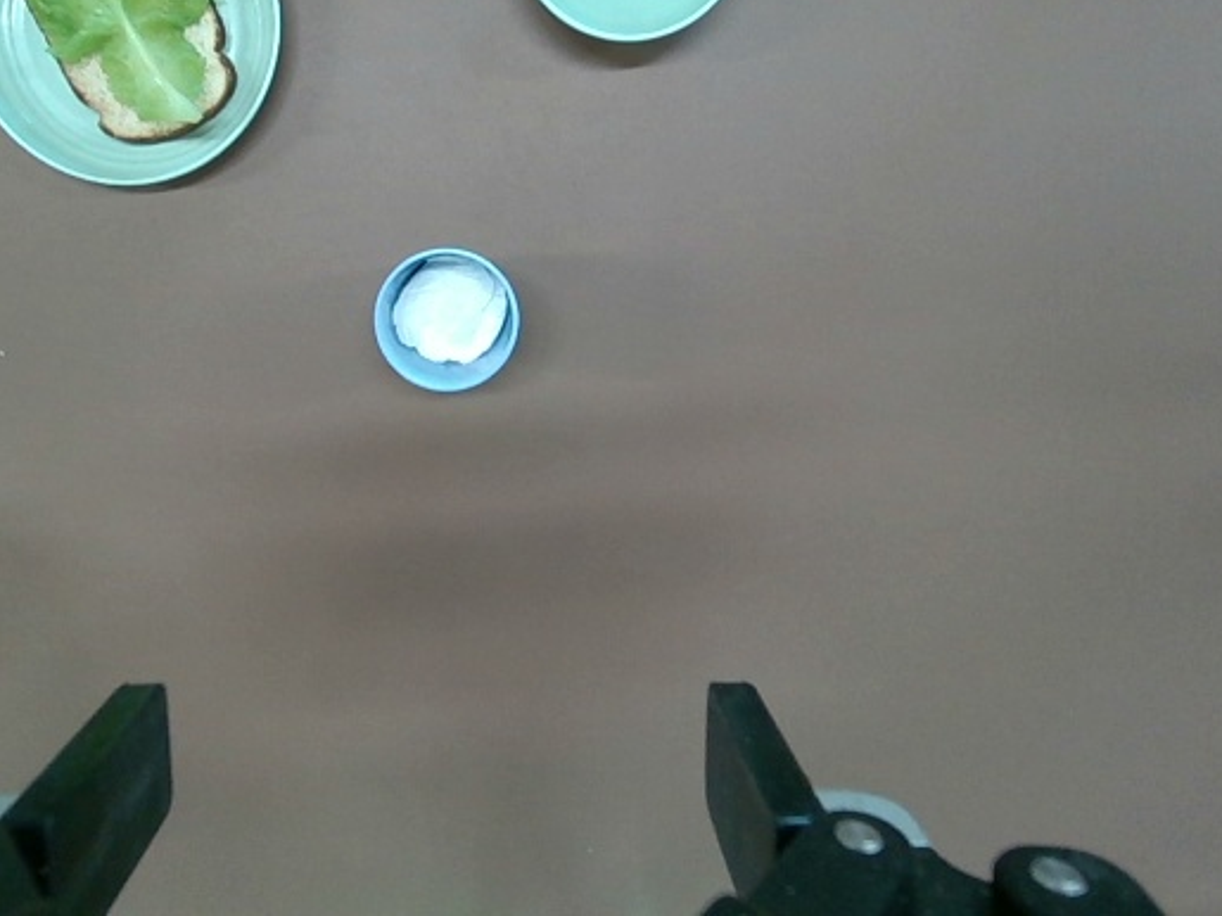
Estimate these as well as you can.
> Estimate the light-blue cup seen at (435, 376)'s real width, not how big it looks in the image. [cm] Return JSON.
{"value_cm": 8.7}
